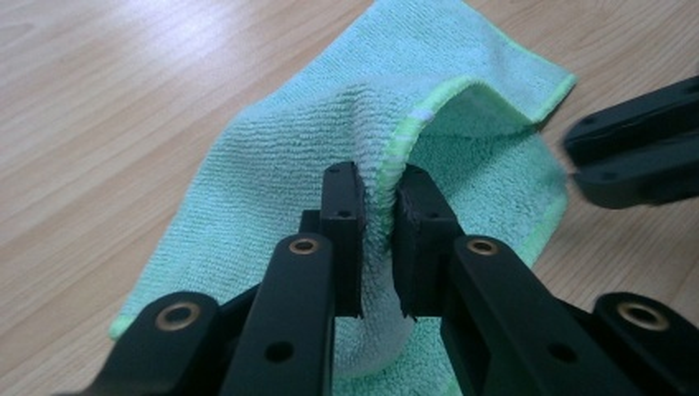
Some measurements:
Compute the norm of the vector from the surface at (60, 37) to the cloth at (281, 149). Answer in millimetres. about 172 millimetres
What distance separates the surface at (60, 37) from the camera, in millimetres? about 203 millimetres
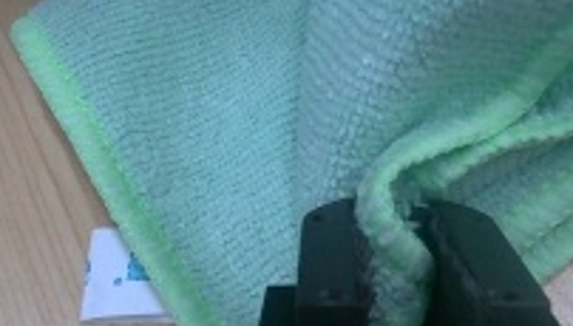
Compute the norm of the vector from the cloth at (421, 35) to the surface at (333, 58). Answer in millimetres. about 18 millimetres
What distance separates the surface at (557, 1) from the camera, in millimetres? about 78 millimetres
